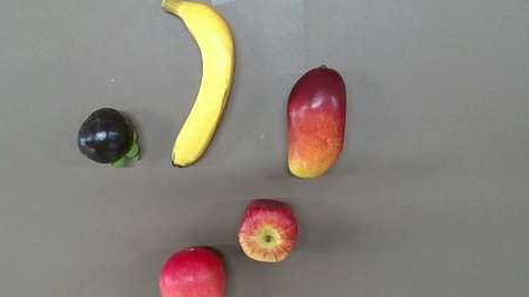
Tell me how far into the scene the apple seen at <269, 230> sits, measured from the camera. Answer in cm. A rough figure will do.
About 48 centimeters
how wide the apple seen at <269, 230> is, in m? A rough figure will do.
About 0.06 meters
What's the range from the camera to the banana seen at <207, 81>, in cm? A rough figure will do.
About 48 centimeters
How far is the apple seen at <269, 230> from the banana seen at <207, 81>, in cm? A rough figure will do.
About 17 centimeters
